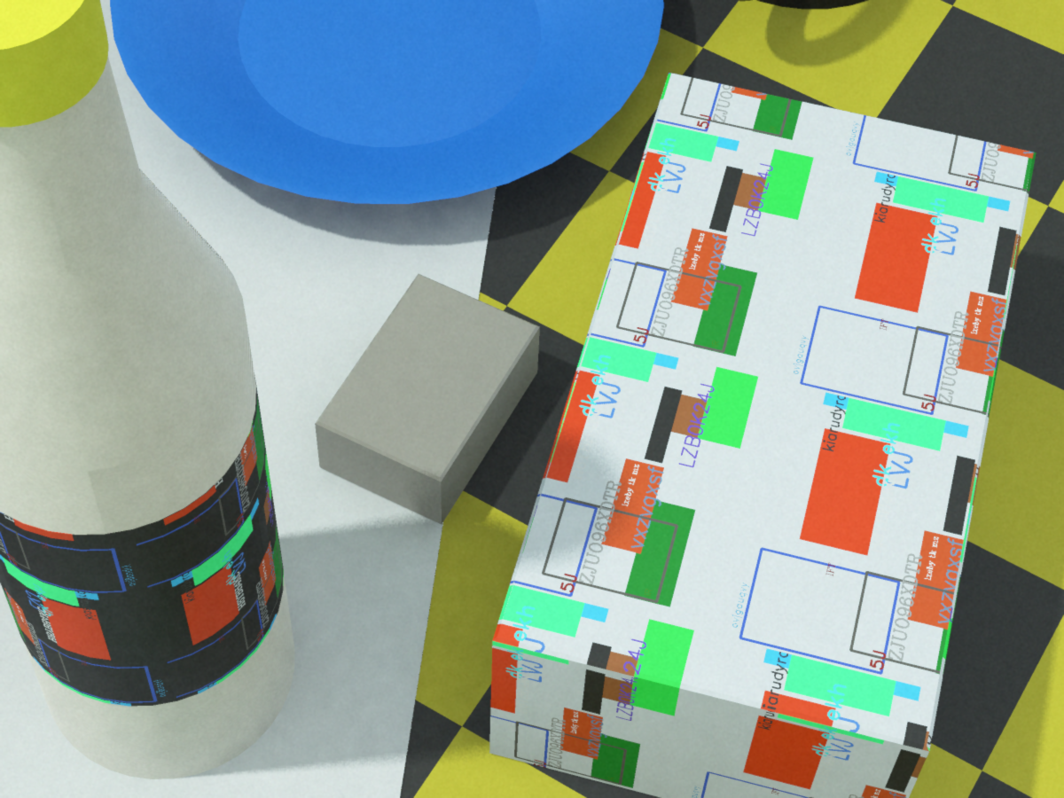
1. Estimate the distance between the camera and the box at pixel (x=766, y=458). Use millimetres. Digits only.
478
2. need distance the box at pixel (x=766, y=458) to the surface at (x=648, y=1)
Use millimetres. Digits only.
181
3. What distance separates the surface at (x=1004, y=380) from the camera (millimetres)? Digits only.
564
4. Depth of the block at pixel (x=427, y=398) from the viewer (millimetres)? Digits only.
529
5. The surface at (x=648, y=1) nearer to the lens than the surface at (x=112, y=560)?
No
